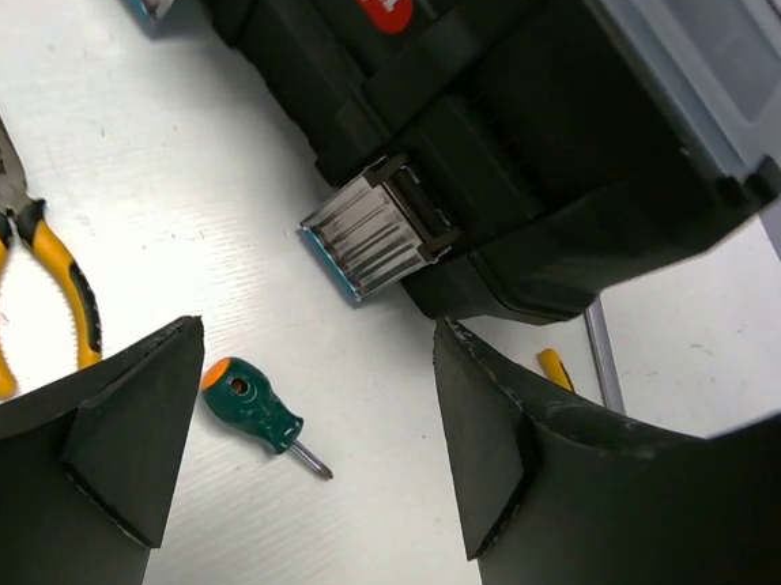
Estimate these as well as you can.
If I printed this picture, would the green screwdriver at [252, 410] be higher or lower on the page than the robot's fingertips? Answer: lower
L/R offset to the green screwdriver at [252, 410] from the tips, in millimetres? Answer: left 39 mm
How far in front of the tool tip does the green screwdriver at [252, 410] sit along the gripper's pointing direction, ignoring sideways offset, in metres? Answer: 0.040 m
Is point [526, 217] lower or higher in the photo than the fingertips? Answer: higher
